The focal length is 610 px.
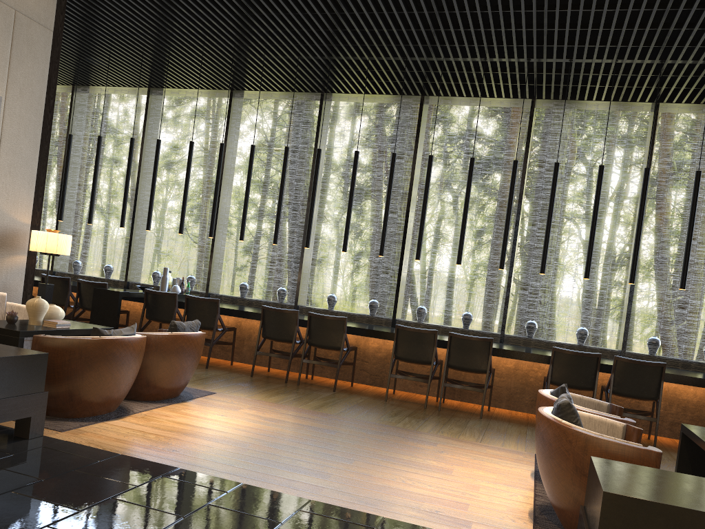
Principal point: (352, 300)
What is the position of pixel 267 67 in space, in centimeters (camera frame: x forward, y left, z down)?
(822, 115, -314)

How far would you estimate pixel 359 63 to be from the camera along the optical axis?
771 centimetres

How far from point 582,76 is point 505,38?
184 centimetres

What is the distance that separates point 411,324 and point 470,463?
14.0 feet

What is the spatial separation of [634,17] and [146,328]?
687 cm

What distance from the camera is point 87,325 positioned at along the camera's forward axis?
542cm

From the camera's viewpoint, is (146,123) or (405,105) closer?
(146,123)

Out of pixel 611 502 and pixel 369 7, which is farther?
pixel 369 7

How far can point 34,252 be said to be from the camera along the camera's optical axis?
641cm

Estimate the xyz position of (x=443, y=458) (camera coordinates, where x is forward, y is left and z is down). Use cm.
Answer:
(445, -67, 115)

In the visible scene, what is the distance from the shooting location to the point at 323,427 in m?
4.94

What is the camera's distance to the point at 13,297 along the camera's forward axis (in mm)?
6246

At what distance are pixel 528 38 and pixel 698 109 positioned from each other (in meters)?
2.60

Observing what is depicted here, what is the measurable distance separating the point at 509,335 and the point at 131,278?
6050 mm

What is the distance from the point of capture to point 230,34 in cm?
725

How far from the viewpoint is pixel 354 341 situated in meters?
7.48

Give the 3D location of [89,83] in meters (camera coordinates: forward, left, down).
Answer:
(10.05, 4.33, -3.58)

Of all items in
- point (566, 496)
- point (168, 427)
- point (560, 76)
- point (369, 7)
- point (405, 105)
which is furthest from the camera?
point (405, 105)

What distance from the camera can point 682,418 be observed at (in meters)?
6.42

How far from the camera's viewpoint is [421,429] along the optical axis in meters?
5.33

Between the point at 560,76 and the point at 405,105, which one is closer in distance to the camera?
the point at 560,76

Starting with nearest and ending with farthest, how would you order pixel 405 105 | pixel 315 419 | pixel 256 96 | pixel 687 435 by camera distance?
pixel 687 435
pixel 315 419
pixel 256 96
pixel 405 105

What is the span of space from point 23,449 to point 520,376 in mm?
5115
